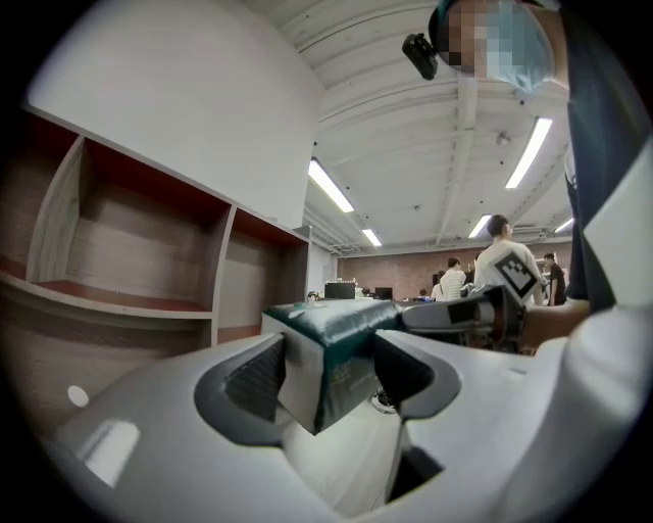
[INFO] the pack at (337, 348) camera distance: 8.8 centimetres
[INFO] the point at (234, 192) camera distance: 38.9 centimetres
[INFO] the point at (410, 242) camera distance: 458.2 centimetres
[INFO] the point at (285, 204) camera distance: 57.6 centimetres
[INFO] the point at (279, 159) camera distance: 55.0 centimetres
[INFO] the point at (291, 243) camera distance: 48.2 centimetres
